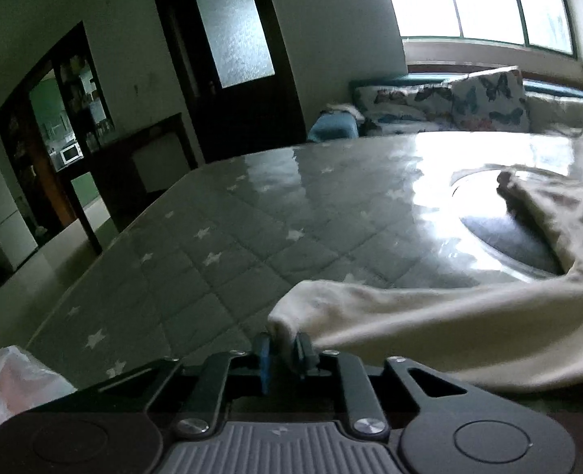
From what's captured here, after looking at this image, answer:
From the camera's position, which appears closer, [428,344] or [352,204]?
[428,344]

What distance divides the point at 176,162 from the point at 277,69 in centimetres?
112.7

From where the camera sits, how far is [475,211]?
0.907 ft

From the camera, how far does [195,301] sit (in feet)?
0.817

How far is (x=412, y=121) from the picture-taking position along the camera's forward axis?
1.566 m

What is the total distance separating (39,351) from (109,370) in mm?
136

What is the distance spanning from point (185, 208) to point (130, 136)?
1989 mm

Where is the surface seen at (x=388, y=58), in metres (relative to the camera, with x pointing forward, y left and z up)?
(1.671, -0.637, 1.190)

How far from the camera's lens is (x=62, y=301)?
30.3 centimetres

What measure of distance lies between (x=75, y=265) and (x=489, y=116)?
3.371m

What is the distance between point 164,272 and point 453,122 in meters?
1.779

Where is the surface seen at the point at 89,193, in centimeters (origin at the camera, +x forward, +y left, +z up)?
(302.9, 240.8, 58.3)

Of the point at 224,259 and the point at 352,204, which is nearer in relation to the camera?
the point at 224,259

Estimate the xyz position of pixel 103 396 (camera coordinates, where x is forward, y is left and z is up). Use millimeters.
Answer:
(61, 51, -42)

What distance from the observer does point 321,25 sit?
5.372ft

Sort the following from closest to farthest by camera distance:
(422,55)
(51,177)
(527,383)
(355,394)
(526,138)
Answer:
(355,394)
(527,383)
(526,138)
(422,55)
(51,177)

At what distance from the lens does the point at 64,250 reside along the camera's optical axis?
2653 mm

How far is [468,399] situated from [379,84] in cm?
202.4

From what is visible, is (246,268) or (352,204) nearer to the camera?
(246,268)

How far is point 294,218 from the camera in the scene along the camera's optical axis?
13.38 inches

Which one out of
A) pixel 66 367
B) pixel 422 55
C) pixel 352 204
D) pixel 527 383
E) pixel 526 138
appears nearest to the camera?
pixel 527 383

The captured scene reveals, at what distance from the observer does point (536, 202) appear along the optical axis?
24.2 centimetres

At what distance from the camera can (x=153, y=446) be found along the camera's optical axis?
0.047 m
